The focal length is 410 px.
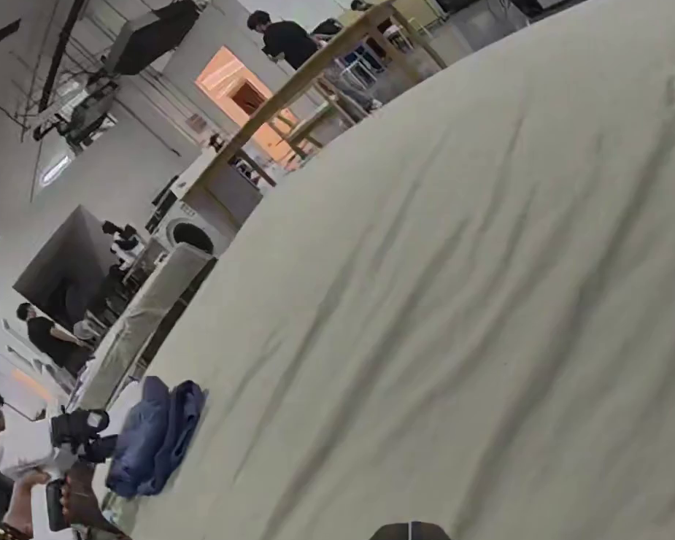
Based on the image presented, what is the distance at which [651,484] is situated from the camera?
11.5 centimetres

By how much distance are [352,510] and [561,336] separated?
163mm

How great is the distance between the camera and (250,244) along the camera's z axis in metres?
1.09

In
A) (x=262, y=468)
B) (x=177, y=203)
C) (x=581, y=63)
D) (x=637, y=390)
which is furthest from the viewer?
(x=177, y=203)

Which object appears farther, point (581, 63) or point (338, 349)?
point (581, 63)

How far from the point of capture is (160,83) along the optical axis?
741.0 cm

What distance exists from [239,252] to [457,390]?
976 mm

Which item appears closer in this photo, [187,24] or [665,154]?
[665,154]

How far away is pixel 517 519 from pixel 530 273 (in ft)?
0.53

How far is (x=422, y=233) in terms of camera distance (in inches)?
15.89

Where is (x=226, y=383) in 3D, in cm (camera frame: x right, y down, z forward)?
(-14.8, 14.2, 51.9)

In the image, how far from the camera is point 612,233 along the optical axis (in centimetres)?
22.2

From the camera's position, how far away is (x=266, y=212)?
1256 mm

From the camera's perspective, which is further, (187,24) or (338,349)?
(187,24)

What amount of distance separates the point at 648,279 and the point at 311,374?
0.28 meters

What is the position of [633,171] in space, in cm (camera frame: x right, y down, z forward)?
(20.8, -8.2, 24.6)

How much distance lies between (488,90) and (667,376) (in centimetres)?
58.9

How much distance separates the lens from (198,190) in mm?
2701

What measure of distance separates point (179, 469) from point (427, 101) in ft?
2.67

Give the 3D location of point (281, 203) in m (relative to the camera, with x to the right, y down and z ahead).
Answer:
(-0.162, -0.190, 1.183)

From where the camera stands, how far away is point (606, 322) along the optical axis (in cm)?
18.4

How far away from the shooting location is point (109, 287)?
668.7 cm

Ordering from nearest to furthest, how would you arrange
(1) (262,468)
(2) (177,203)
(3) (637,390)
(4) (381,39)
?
(3) (637,390) → (1) (262,468) → (4) (381,39) → (2) (177,203)
